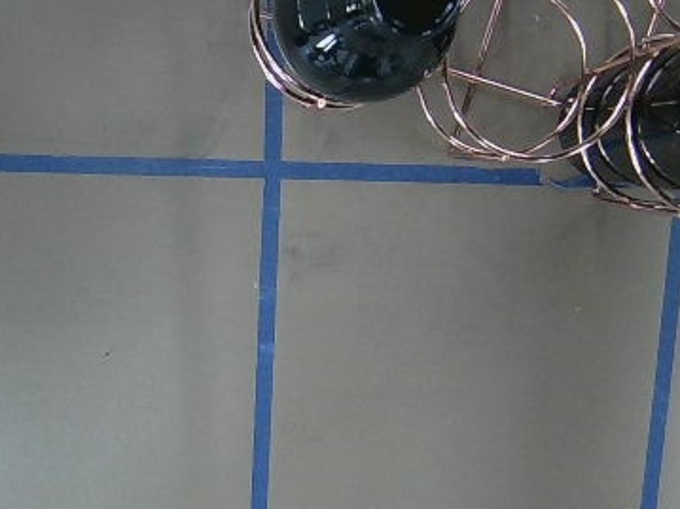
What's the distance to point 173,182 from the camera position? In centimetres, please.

49.5

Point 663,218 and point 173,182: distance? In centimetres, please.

28.4

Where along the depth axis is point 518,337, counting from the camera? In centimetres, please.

53.0

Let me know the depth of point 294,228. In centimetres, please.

50.6

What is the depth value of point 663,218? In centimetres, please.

53.2

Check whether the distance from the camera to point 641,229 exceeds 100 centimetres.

no

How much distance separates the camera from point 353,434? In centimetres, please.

52.5

